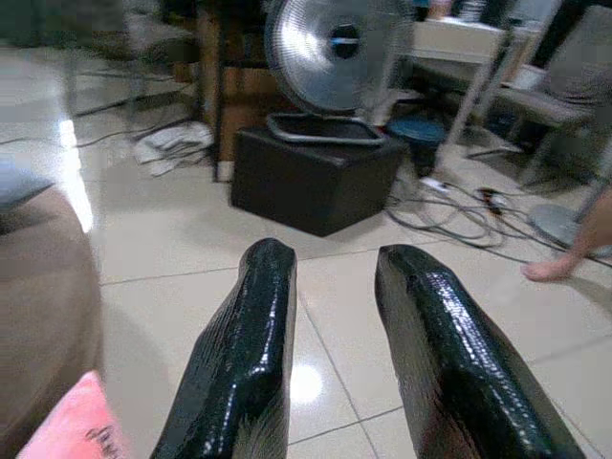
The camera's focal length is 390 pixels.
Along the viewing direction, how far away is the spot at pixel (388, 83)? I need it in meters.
approx. 1.197m
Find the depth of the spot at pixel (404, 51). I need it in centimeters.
approx. 116.7cm
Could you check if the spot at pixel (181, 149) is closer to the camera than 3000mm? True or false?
true
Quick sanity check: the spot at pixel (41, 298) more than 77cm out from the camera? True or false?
false
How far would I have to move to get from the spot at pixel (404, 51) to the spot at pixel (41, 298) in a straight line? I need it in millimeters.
approx. 1110mm
